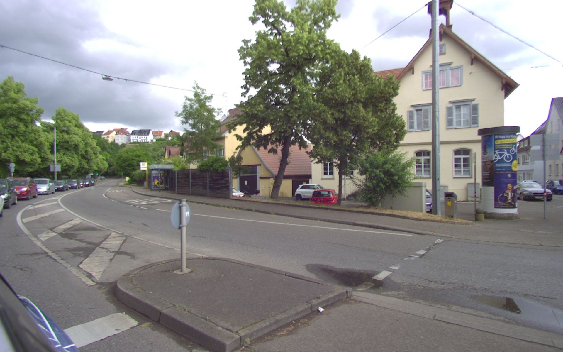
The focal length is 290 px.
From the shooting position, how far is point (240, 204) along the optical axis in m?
16.2

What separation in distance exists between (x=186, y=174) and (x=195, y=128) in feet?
12.3

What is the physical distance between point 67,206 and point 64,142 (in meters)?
50.4

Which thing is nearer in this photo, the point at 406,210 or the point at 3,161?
the point at 406,210

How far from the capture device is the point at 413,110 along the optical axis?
2363cm

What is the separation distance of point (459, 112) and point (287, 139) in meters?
14.0

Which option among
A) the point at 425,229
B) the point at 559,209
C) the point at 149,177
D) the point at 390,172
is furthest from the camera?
the point at 149,177

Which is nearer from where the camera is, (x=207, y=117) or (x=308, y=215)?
(x=308, y=215)

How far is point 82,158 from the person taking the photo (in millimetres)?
67443

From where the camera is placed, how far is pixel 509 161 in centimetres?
1322

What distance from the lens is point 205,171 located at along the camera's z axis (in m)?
21.5

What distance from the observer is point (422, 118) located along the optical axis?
925 inches

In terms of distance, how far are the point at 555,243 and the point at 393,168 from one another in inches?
207

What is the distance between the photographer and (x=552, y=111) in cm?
4021

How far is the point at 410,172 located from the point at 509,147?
17.9 feet

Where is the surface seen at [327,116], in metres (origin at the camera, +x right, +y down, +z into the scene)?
(2.05, -2.29, 11.88)

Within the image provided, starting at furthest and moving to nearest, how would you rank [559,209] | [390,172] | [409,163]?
[559,209]
[390,172]
[409,163]

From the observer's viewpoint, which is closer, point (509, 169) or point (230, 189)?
point (509, 169)

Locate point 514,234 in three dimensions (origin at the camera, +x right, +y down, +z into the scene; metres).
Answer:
(6.62, 1.61, 8.15)

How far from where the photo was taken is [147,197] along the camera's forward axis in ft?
81.3

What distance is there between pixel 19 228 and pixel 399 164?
528 inches

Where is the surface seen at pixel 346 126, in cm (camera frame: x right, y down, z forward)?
(333, -223, 1397)

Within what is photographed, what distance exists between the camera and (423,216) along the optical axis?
1066 cm
